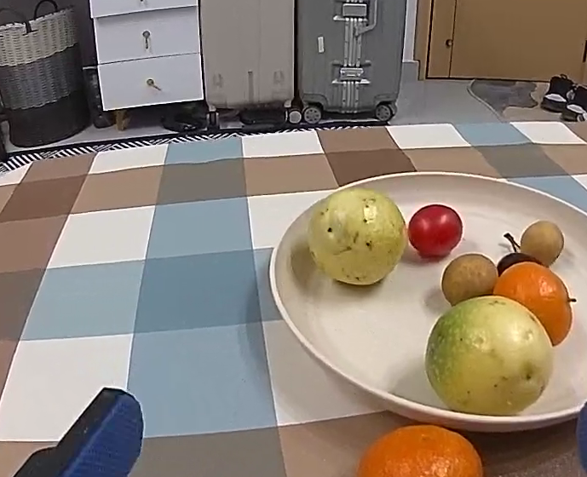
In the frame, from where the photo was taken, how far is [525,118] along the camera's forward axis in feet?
5.797

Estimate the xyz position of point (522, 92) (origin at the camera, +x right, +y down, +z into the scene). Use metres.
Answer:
(0.980, -0.642, 2.050)

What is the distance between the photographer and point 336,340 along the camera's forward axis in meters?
0.235

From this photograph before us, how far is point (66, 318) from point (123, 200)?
0.123m

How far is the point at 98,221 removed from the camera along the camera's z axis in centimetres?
33.4

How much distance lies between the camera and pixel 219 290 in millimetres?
273

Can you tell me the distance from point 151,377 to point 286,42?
1.508 meters

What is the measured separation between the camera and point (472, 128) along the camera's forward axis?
46.5cm

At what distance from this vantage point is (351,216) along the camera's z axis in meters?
0.240

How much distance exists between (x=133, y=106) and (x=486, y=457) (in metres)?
1.648

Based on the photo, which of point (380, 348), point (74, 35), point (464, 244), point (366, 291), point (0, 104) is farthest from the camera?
point (0, 104)

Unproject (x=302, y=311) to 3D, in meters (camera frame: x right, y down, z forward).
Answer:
(0.004, 0.033, 0.240)

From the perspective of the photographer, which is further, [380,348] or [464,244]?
[464,244]

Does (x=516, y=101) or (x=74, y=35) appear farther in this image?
(x=516, y=101)

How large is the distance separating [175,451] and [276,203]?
196mm

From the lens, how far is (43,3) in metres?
1.771

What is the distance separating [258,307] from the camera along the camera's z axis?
0.261 meters
